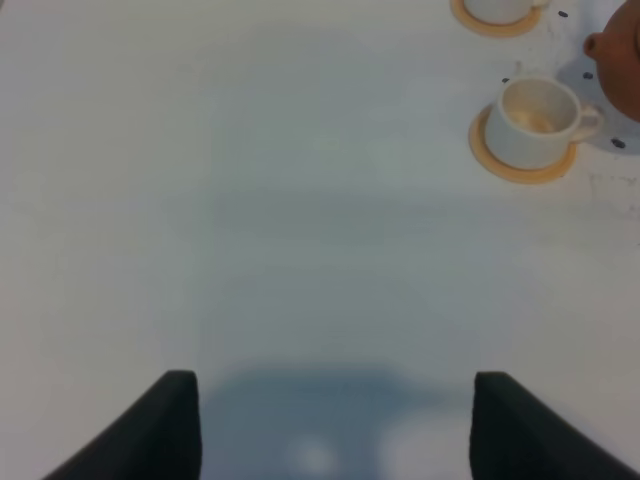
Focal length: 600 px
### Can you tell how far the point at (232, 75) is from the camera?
~44.8 centimetres.

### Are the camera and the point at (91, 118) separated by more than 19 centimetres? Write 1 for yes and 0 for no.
1

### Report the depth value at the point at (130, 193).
~38.8 centimetres.

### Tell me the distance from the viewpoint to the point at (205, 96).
~43.6 centimetres.

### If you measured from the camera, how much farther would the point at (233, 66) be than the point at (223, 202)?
~6.8 centimetres.

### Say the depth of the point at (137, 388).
~32.0 centimetres.

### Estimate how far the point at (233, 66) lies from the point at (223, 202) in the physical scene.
~12.5 centimetres.

